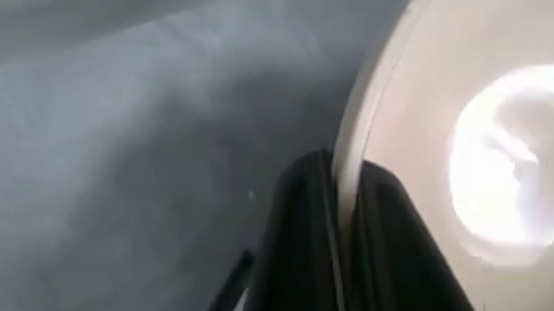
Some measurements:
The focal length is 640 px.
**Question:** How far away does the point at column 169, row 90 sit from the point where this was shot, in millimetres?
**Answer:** about 613 mm

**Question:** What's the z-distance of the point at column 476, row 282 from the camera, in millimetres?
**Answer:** about 168 mm

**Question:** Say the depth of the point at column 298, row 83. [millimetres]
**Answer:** about 623 mm

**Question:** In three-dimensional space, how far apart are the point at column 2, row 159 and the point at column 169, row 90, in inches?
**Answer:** about 6.6 in

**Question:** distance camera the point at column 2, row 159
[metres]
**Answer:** about 0.604 m

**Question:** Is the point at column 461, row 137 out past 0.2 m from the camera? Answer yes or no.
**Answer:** no

